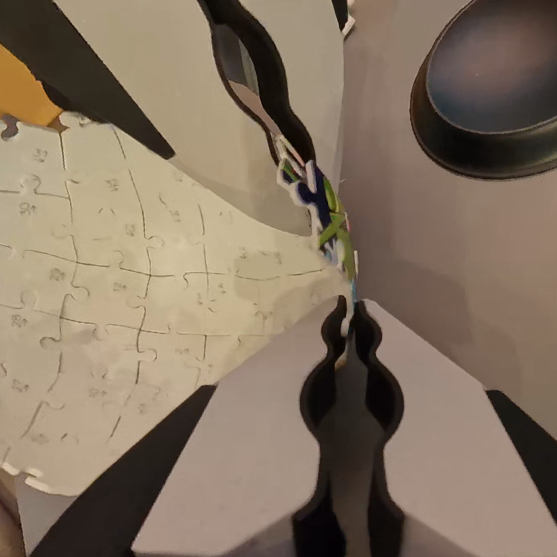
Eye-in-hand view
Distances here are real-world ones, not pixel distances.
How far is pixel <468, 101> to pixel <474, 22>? 3.7 centimeters.
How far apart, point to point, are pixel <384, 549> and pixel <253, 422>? 3.3 centimeters.
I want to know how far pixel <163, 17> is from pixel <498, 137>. 11.5 centimeters.
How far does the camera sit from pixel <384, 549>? 6.8 centimeters.
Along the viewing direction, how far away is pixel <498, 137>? 16.4 centimeters.
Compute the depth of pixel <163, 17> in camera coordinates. 12.0 centimeters.
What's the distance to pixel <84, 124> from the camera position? 18.4 centimeters.
